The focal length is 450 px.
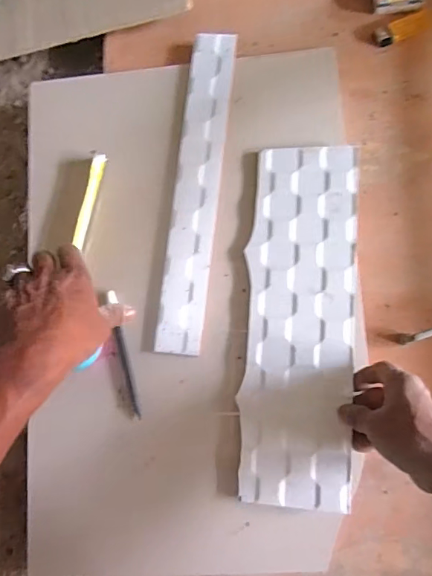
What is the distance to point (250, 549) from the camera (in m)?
0.465

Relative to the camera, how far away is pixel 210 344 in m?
0.507

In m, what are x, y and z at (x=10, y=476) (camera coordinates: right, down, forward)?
(-0.239, 0.220, 0.524)

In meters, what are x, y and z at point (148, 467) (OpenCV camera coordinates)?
(-0.075, 0.201, 0.499)

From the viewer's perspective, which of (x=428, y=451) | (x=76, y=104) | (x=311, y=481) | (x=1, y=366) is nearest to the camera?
(x=1, y=366)

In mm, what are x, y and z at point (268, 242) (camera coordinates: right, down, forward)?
(60, -51, 518)

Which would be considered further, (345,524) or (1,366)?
(345,524)

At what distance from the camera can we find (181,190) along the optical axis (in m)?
0.541

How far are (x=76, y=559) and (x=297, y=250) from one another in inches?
16.42

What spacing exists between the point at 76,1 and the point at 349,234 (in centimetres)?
46.2

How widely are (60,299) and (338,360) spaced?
28.4 cm

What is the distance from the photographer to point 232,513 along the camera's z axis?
475 millimetres

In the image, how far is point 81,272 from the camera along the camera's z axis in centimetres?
40.6

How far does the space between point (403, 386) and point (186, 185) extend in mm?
323

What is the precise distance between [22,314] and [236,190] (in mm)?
285

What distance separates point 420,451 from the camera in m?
0.362

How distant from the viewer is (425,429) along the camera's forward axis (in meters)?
0.368

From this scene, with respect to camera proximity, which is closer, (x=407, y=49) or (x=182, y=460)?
(x=182, y=460)

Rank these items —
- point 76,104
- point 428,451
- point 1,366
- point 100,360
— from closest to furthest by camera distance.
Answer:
point 1,366
point 428,451
point 100,360
point 76,104

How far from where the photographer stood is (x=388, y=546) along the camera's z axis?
1.514 feet

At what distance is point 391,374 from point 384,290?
122mm

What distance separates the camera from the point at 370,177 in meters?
0.543
